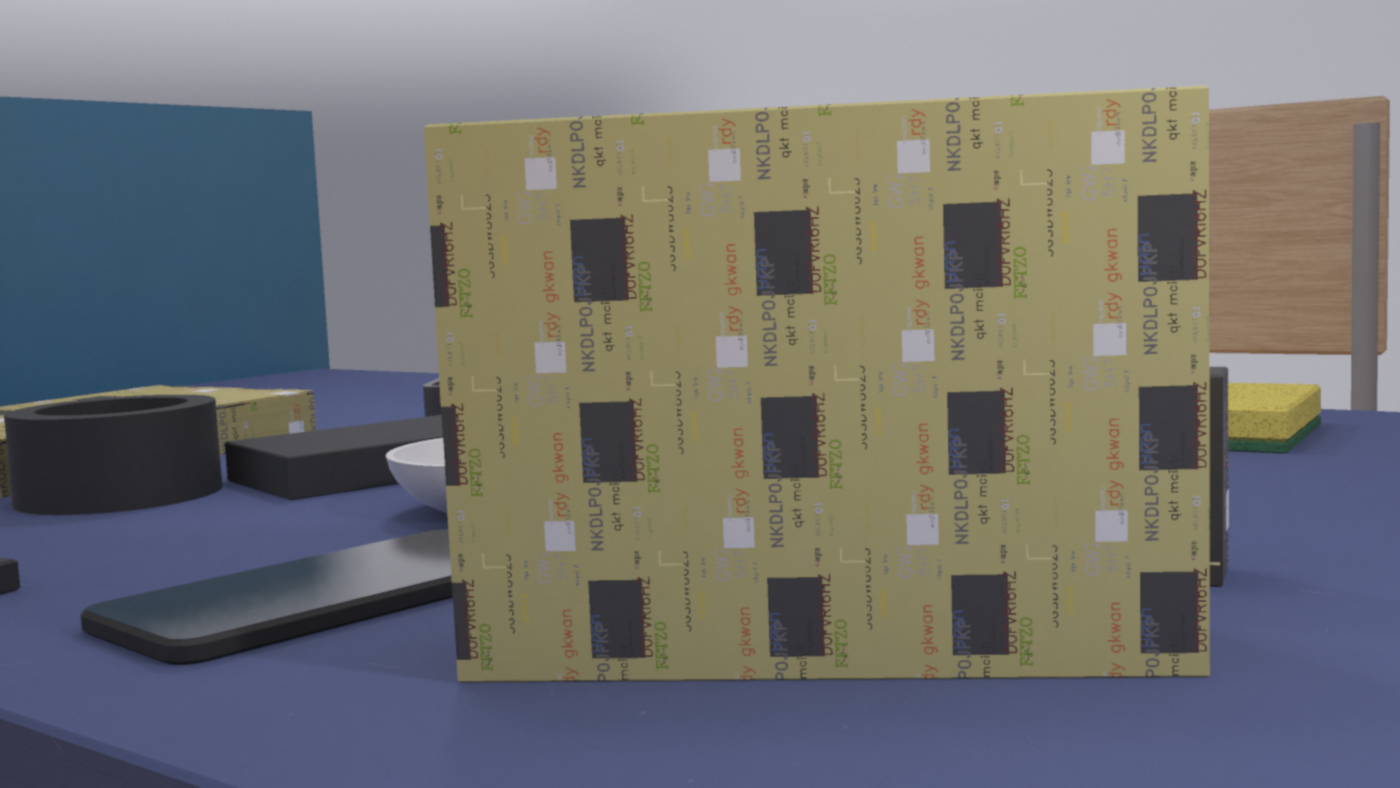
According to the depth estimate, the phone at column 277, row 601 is 49.4 centimeters from the camera.
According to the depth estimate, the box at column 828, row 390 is 40.0 centimeters from the camera.
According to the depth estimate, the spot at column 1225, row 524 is 50.2 centimeters from the camera.
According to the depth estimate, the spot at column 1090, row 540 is 39.8 centimeters from the camera.
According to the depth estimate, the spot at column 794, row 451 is 40.3 centimeters from the camera.
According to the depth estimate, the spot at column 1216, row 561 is 49.2 centimeters from the camera.
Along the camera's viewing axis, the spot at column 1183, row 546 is 39.5 centimeters out.
